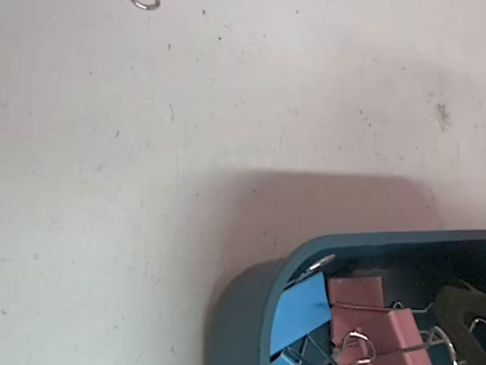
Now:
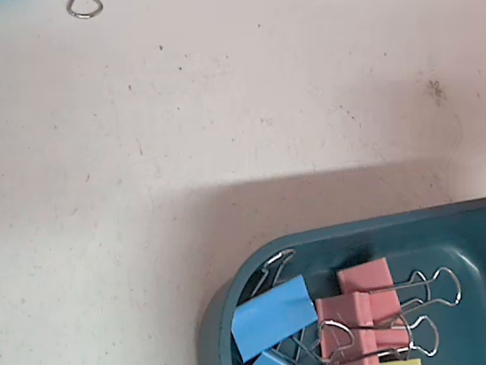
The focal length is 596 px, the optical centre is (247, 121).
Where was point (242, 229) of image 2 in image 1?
[261, 219]
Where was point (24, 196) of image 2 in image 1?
[50, 141]
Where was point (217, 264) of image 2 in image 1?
[234, 251]
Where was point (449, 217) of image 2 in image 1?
[464, 242]
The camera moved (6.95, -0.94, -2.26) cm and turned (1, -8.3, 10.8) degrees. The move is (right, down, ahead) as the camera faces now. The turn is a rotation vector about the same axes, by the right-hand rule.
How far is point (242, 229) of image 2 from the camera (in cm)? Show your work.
Same point in image 1: (261, 219)
Lens distortion: small, but non-square pixels can throw off triangulation
Estimated depth ~ 35.9 cm
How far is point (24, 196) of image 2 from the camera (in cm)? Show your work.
Same point in image 1: (50, 141)
Lens distortion: small
With the camera's turn undone = (50, 141) rotated by (-1, 8.3, -10.8) degrees = (149, 178)
Parallax in x = 149 - 24 = 125 px
Pixels from centre = 149 - 247 = -98 px
Depth = (focal length * move right - pixels from centre * move ahead) / parallax = (596 * 6.95 - (-98) * (-2.26)) / 125 = (4142.2 - 221.48) / 125 = 3920.72 / 125 = 31.4 cm
